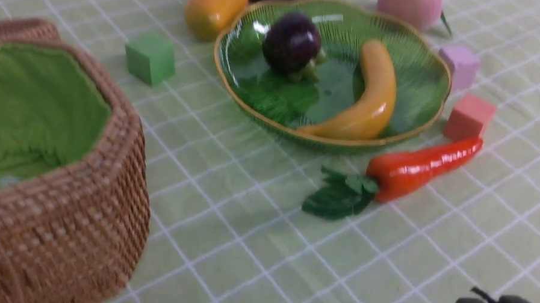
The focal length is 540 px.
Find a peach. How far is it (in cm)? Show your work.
Location: (409, 1)
Endpoints: (377, 4), (442, 4)
Span in the image = 442 - 377 = 65 px
Real span ~ 7.9 cm
Distance = focal length * real span / span in the image = 540 * 7.9 / 65 = 65.6 cm
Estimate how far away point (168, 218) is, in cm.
47.6
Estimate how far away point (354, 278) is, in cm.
45.8
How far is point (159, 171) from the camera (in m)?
0.514
